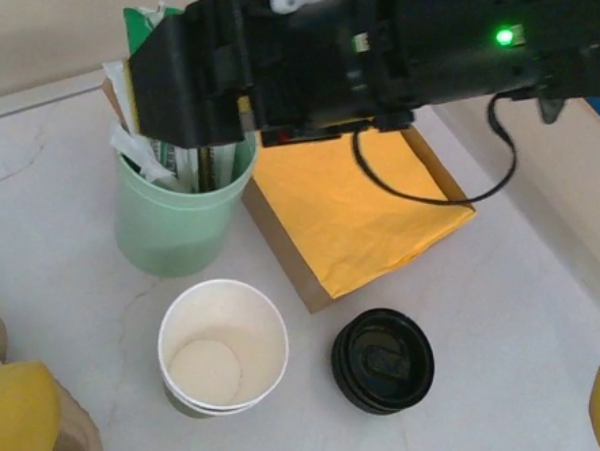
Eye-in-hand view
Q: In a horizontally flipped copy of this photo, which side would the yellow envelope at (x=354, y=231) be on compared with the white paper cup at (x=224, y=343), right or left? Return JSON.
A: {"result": "left"}
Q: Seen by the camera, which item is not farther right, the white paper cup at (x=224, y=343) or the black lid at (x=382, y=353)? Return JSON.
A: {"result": "the white paper cup"}
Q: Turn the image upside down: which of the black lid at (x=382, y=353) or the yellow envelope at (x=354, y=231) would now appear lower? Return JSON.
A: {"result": "the yellow envelope"}
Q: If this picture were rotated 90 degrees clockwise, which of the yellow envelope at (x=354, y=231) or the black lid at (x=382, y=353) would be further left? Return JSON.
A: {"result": "the black lid"}
